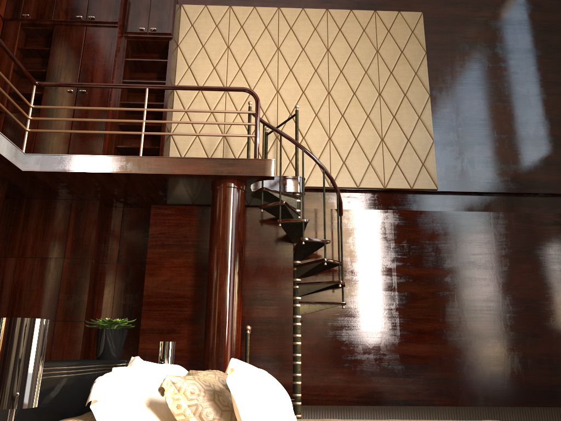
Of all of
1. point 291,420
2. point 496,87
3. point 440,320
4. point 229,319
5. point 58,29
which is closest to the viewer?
point 291,420

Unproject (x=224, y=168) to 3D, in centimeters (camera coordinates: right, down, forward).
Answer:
(-49, -37, 430)

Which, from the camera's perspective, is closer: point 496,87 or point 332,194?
point 332,194

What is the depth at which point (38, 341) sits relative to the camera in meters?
1.03

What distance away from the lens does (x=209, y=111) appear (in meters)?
4.49

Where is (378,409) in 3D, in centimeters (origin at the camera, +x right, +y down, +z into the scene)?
(96, 195, 477)

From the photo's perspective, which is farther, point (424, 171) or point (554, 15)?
point (554, 15)

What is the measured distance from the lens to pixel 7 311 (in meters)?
4.66

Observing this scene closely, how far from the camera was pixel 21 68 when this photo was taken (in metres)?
4.25

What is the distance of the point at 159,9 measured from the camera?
5.61 meters

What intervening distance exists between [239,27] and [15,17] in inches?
97.7

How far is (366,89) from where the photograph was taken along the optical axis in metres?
5.75

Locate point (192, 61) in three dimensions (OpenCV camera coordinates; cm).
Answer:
(-105, -178, 579)

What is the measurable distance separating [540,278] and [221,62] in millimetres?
4147

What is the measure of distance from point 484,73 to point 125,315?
16.3 feet

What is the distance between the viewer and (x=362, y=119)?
5638mm

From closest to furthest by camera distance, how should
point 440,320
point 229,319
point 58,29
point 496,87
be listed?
point 229,319, point 440,320, point 58,29, point 496,87

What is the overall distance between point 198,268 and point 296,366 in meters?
1.25

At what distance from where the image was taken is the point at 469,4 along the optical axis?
6.19 meters

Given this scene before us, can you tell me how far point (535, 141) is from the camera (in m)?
5.67

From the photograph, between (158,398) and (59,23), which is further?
(59,23)

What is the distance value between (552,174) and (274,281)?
3501 mm

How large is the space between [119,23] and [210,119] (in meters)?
1.44
